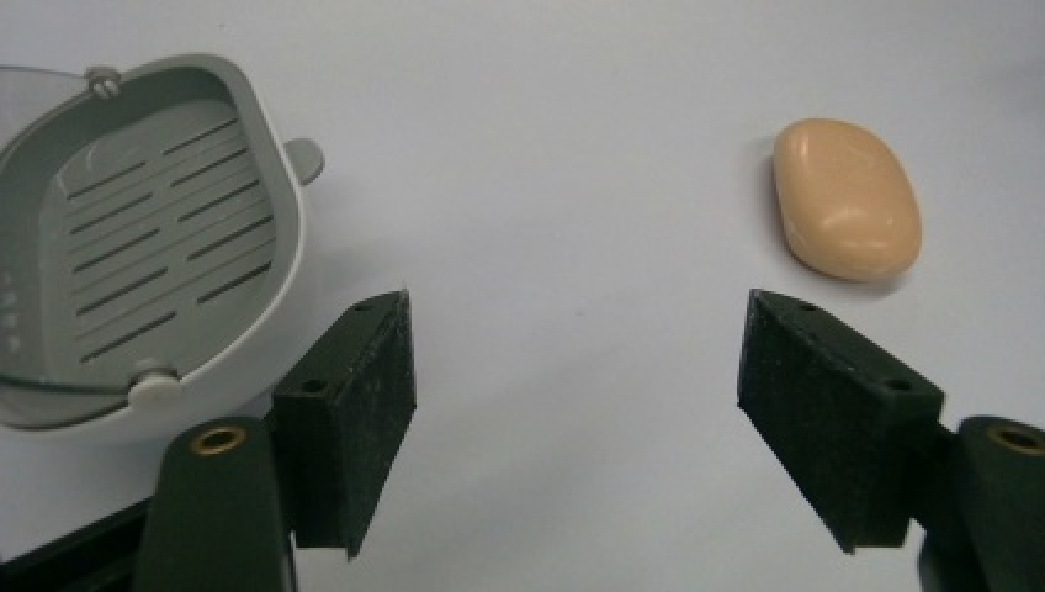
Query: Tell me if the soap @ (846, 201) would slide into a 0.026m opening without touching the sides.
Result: No
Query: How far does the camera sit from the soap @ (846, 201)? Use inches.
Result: Approximately 8.3in
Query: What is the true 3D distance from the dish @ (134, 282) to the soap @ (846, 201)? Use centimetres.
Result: Approximately 24.8cm
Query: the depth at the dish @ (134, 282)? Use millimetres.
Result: Approximately 148mm
